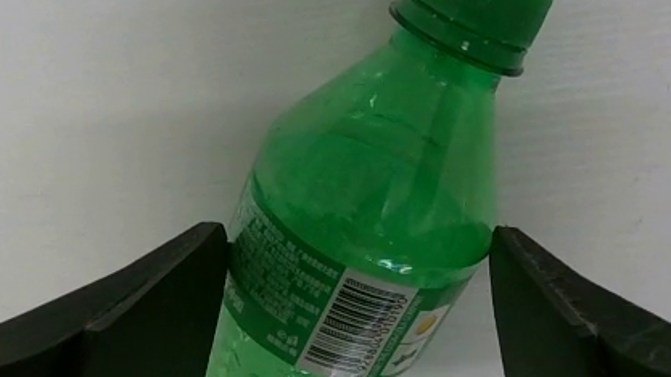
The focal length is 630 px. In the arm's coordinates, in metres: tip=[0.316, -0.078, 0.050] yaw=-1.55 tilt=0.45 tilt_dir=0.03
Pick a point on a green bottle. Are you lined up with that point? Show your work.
Green bottle: at (361, 234)
Where the gripper would land: (356, 239)
Gap right in the image: about 0.002 m
Gap up in the image: about 0.013 m
Image right, in the arm's axes = (cos(yaw), sin(yaw)) = (cos(-1.55), sin(-1.55)) = (0.021, -1.000)
Image up, in the arm's axes = (-sin(yaw), cos(yaw)) = (1.000, 0.021)
Move = gap right * image right + gap up * image up = 0.002 * (0.021, -1.000) + 0.013 * (1.000, 0.021) = (0.013, -0.002) m
Goal = tip + move = (0.316, -0.078) + (0.013, -0.002) = (0.329, -0.080) m
Distance to move = sqrt(0.013^2 + (-0.002)^2) = 0.013 m
Lined up (within 0.02 m)? 0.013 < 0.02, so yes
